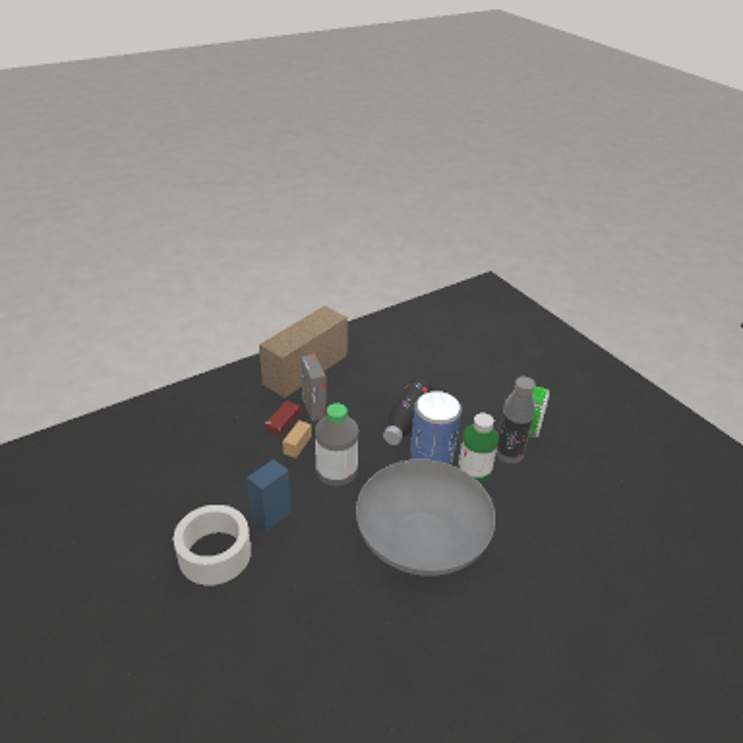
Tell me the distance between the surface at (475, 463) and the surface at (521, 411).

10.9 centimetres

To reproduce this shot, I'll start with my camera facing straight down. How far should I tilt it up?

50 degrees

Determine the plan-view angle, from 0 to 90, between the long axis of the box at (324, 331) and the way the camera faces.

39 degrees

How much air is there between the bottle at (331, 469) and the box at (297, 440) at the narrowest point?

3.9 centimetres

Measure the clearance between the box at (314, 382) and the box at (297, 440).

3.3 centimetres

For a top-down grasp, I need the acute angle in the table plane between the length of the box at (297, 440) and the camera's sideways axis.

66 degrees

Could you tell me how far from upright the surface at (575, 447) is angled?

90 degrees

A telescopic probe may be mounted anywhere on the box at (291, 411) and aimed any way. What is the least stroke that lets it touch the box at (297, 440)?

2.3 centimetres

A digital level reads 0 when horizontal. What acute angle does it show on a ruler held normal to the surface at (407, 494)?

60 degrees

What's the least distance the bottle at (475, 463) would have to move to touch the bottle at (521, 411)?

2.4 centimetres

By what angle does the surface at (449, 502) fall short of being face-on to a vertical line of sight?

30 degrees

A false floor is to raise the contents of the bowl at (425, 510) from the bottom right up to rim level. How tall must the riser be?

5.4 centimetres

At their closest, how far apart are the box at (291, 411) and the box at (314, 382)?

1.3 centimetres

